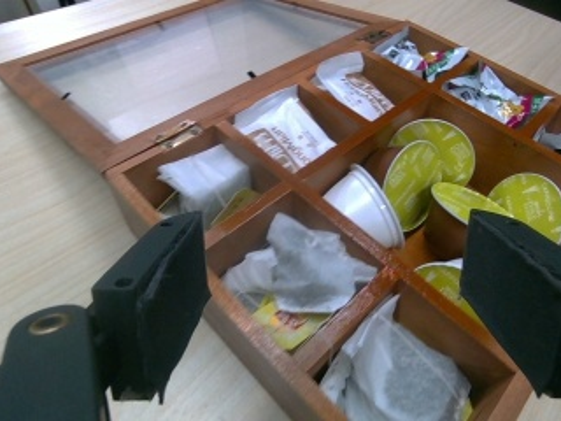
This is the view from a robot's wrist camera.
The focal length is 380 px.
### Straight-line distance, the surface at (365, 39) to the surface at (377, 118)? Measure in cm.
9.6

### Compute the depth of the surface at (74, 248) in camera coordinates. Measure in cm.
21.9

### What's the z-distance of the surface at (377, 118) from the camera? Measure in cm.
22.2

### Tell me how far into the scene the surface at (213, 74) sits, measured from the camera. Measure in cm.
32.3

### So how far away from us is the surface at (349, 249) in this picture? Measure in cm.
17.3

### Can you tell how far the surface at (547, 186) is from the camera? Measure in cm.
19.5

